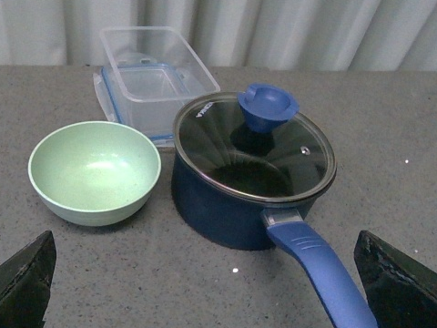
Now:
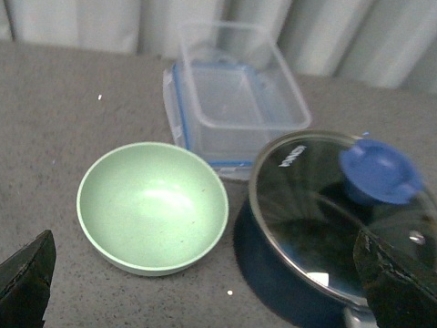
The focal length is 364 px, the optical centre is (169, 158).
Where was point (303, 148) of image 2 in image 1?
[212, 103]
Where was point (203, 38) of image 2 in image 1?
[124, 43]
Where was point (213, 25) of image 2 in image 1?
[130, 29]
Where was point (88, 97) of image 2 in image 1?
[27, 102]
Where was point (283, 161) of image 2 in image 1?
[197, 114]
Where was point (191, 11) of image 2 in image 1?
[110, 20]
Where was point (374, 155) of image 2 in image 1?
[262, 94]
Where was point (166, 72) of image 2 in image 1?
[95, 74]
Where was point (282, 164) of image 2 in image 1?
[196, 115]
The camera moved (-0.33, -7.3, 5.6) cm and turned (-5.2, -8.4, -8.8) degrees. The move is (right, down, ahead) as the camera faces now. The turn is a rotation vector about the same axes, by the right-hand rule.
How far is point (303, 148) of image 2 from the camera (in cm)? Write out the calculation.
In image 1: (212, 103)
Lens distortion: small
Without the rotation = (212, 103) rotated by (5.2, 8.4, 8.8) degrees = (280, 78)
Parallax in y = 78 - 148 = -70 px
Pixels from centre = 78 - 158 = -80 px
Depth = (focal length * move down - pixels from centre * move ahead) / parallax = (364 * (-7.3) - (-80) * 5.6) / (-70) = (-2657.2 - (-448)) / (-70) = -2209.2 / (-70) = 31.6 cm
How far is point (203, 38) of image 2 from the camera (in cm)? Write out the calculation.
In image 1: (124, 43)
Lens distortion: small
Without the rotation = (124, 43) rotated by (5.2, 8.4, 8.8) degrees = (198, 4)
Parallax in y = 4 - 38 = -34 px
Pixels from centre = 4 - 158 = -154 px
Depth = (focal length * move down - pixels from centre * move ahead) / parallax = (364 * (-7.3) - (-154) * 5.6) / (-34) = (-2657.2 - (-862.4)) / (-34) = -1794.8 / (-34) = 52.8 cm
